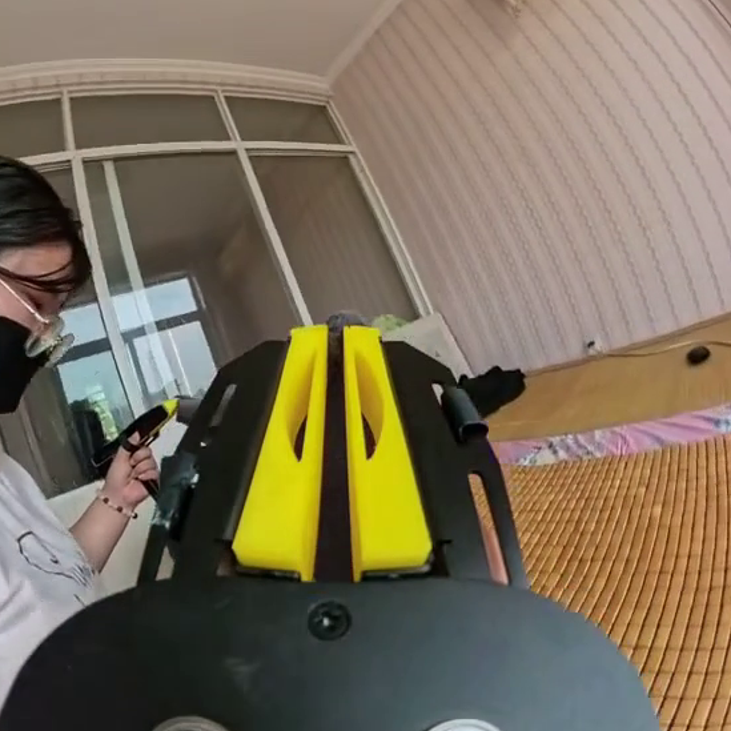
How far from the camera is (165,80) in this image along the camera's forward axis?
1660 mm

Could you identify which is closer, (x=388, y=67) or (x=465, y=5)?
(x=465, y=5)

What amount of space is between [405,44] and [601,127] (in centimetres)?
143.3

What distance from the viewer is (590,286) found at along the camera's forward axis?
1762mm

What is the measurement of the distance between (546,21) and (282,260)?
2.021m

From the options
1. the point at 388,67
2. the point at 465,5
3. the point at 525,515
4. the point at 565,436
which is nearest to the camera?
the point at 525,515

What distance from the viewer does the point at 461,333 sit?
242.6 centimetres

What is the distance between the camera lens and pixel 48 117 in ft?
4.093

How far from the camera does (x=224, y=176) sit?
6.156 feet

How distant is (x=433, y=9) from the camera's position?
1.694m

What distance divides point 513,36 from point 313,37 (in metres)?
1.374

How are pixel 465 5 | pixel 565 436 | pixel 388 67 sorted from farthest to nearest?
pixel 388 67
pixel 465 5
pixel 565 436

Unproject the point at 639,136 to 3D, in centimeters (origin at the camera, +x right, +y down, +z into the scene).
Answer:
(136.1, -104.6, 130.8)

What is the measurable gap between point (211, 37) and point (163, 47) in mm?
311

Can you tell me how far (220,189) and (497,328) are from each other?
184.9 centimetres

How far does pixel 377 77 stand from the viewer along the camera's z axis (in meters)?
2.170

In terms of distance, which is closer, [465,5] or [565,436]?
[565,436]

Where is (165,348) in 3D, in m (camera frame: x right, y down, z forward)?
(-0.921, -0.067, 1.566)

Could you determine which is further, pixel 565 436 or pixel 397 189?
pixel 397 189

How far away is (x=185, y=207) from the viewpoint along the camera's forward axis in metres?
1.725

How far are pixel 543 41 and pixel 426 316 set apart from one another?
185.2 centimetres

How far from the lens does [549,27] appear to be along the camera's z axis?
1337mm

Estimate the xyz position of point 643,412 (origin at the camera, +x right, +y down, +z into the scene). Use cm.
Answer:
(91.0, 17.1, 103.5)
